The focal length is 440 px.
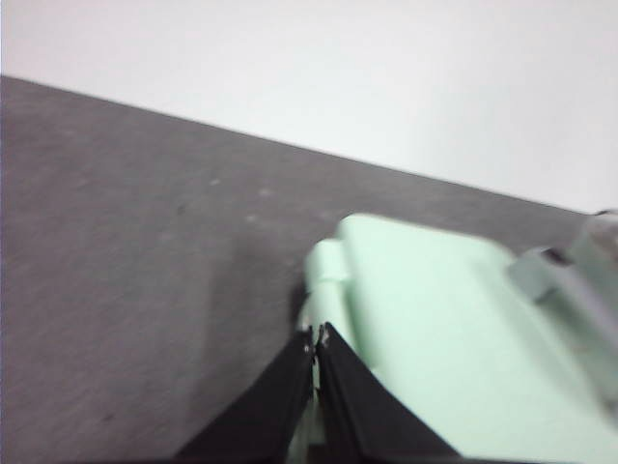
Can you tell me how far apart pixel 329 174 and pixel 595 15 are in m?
0.47

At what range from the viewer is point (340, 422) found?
8.6 centimetres

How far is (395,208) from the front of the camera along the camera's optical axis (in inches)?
24.92

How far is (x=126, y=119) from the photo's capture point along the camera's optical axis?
0.62 m

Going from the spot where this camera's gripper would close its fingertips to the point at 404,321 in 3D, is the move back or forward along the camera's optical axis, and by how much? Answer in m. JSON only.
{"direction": "forward", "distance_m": 0.147}

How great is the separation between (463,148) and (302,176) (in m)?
0.32

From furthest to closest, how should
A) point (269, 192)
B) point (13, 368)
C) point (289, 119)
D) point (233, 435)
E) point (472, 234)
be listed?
point (289, 119) > point (472, 234) > point (269, 192) > point (13, 368) > point (233, 435)

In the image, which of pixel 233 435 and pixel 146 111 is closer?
pixel 233 435

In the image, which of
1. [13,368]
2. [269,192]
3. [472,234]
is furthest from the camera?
[472,234]

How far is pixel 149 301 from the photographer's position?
1.119ft

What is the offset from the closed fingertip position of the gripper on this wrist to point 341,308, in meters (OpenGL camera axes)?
(0.015, -0.020, -0.163)

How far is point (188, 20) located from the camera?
61.5cm

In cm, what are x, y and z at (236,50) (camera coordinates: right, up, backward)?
(-11.7, 26.6, -64.4)

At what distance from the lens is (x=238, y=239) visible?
0.45 metres

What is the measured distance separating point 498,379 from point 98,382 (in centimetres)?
23.9

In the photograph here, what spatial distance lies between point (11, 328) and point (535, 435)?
317 millimetres

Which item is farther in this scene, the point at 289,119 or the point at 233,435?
the point at 289,119

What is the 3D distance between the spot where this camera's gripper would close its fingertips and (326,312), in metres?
0.16

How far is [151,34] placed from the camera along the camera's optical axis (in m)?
0.62

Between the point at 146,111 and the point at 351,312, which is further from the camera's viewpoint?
the point at 146,111

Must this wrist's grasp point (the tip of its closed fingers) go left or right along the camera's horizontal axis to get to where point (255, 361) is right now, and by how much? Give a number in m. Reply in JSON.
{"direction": "left", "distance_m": 0.046}

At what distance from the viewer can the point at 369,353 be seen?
25.3cm

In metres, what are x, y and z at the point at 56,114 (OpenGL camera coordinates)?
(-0.335, 0.152, -0.569)

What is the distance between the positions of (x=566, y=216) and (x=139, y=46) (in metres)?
0.79

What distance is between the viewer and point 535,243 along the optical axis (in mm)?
672

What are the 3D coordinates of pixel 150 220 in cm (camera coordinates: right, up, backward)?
(-16.3, 1.1, -43.1)

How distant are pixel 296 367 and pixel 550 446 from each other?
18.9 centimetres
